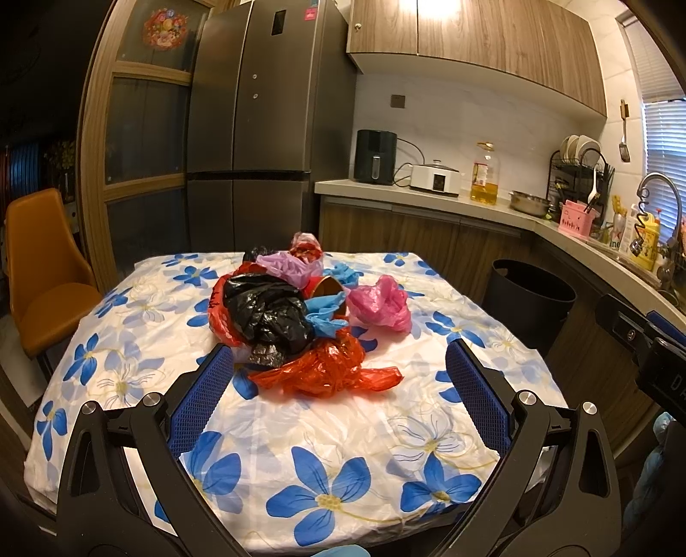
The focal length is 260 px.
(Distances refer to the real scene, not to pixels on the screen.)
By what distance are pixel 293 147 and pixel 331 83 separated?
0.420 meters

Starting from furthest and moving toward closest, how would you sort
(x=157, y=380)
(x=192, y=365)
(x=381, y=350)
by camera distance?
(x=381, y=350)
(x=192, y=365)
(x=157, y=380)

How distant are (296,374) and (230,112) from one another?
46.26 inches

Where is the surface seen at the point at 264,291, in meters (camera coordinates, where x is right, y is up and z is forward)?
(-0.078, -0.019, 0.262)

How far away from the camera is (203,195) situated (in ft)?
3.775

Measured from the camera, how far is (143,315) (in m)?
0.328

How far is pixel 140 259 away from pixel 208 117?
30.94 inches

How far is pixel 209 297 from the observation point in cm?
41.7

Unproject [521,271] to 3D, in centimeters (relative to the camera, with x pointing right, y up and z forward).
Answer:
(47.2, 0.3, 56.2)

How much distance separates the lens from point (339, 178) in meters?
1.397

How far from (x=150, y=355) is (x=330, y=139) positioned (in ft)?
3.920

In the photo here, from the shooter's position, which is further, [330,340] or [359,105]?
[359,105]

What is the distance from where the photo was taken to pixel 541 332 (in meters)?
0.393

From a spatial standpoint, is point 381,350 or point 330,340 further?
point 381,350

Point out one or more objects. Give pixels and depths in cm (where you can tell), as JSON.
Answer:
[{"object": "pink bag", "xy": [379, 302], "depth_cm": 32.2}, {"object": "red bag", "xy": [329, 370], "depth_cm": 25.7}, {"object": "fridge", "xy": [252, 128], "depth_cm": 95.1}, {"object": "black bag", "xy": [267, 315], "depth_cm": 25.9}, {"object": "orange chair", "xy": [42, 274]}, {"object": "lilac bag", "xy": [291, 265], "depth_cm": 36.2}]

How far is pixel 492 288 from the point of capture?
0.480 metres

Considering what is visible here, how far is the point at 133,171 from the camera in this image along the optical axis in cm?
89.0

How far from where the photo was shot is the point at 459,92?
1.191m
